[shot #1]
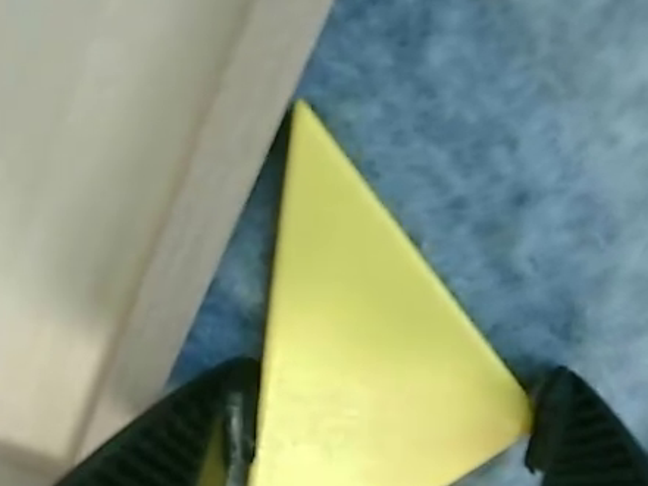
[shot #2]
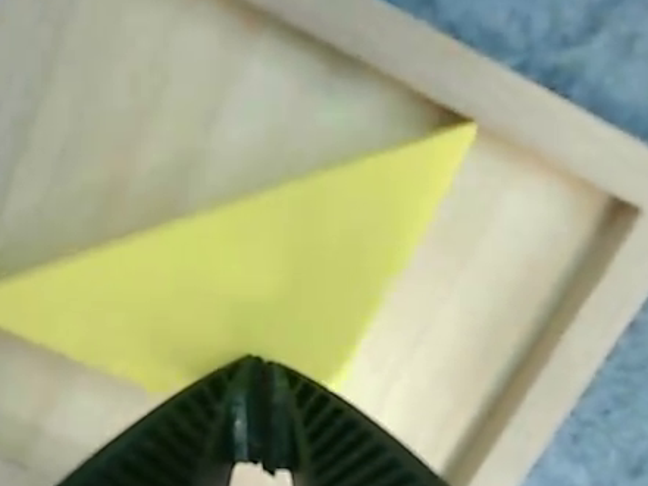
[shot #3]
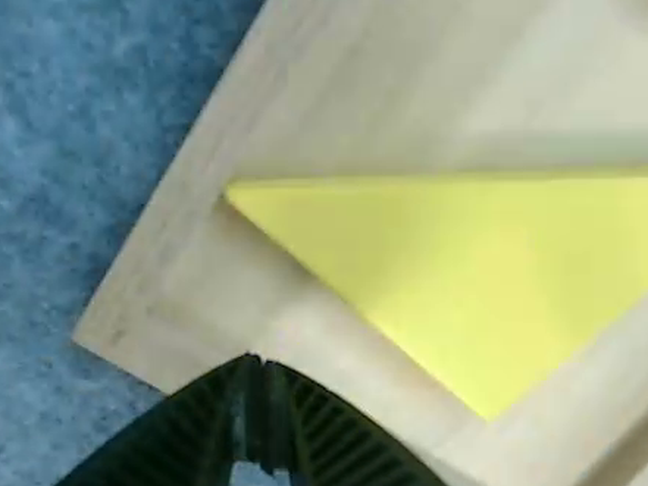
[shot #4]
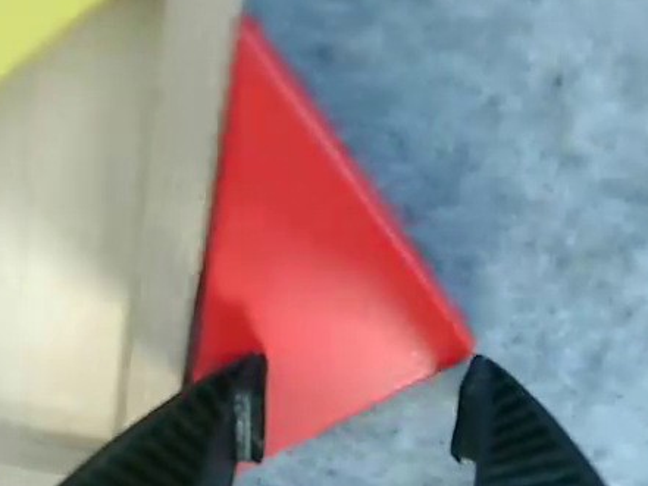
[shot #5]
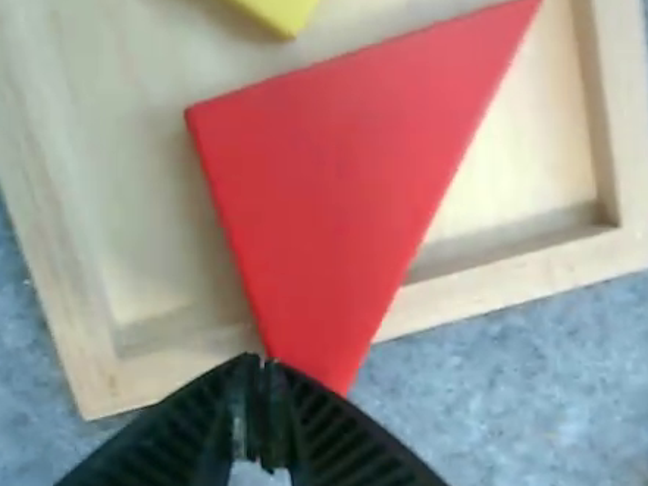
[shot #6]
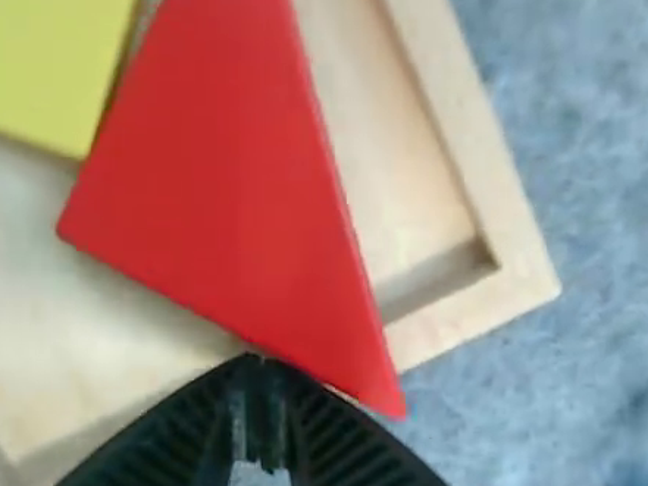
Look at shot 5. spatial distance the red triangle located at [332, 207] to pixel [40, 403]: 7 centimetres.
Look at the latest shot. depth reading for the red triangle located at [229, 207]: 11 centimetres.
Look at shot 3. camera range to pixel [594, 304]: 13 centimetres.
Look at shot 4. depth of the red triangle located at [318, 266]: 11 centimetres.
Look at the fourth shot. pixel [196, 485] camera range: 9 centimetres.
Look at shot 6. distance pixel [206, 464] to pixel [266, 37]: 6 centimetres.
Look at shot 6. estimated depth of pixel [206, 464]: 10 centimetres.
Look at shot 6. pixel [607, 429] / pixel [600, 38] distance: 8 centimetres.
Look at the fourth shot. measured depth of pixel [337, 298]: 11 centimetres.
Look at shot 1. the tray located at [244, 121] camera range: 10 centimetres.
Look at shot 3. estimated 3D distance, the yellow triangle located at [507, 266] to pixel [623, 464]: 6 centimetres.
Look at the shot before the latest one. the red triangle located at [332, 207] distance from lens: 12 centimetres.
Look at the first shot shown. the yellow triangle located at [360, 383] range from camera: 11 centimetres.
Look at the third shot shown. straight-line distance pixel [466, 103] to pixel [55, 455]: 11 centimetres.
